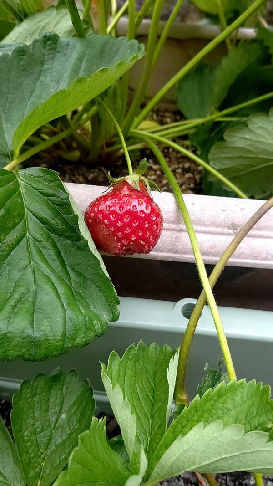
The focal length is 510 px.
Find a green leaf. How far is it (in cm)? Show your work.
Pixel: (141, 394)
Opposite edges: (134, 471), (143, 343)
Span in pixels = √((143 − 134)² + (471 − 343)²) = 128 px
Physical span ≈ 5.0 cm
Depth = focal length × physical span / span in pixels = 510 × 5.0 / 128 = 19.9 cm
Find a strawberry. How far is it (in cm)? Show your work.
Pixel: (125, 217)
Opposite edges: (112, 253), (141, 176)
Span in pixels = √((141 − 112)² + (253 − 176)²) = 82 px
Physical span ≈ 3.5 cm
Depth = focal length × physical span / span in pixels = 510 × 3.5 / 82 = 21.8 cm
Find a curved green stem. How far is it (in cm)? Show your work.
Pixel: (199, 263)
Opposite edges: (143, 135), (230, 378)
Span in pixels = √((230 − 143)² + (378 − 135)²) = 258 px
Physical span ≈ 10.5 cm
Depth = focal length × physical span / span in pixels = 510 × 10.5 / 258 = 20.8 cm
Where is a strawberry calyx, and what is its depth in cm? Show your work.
Pixel: (136, 179)
Opposite edges: (108, 178), (156, 184)
Span in pixels = √((156 − 108)² + (184 − 178)²) = 48 px
Physical span ≈ 2.1 cm
Depth = focal length × physical span / span in pixels = 510 × 2.1 / 48 = 22.3 cm
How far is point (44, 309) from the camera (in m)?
0.192
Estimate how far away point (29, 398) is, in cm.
21.7
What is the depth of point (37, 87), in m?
0.217
